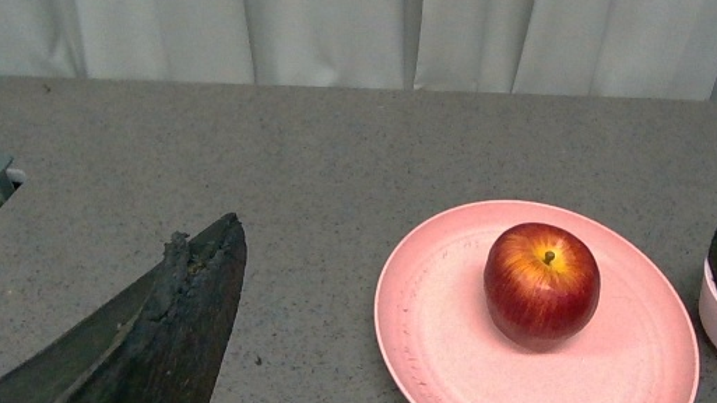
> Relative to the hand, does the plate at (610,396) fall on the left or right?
right
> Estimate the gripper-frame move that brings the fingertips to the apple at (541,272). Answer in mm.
right 68, down 192 and forward 190
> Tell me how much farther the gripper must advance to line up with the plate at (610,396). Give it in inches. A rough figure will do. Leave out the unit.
6
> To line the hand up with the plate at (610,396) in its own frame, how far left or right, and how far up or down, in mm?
right 115 and down 267
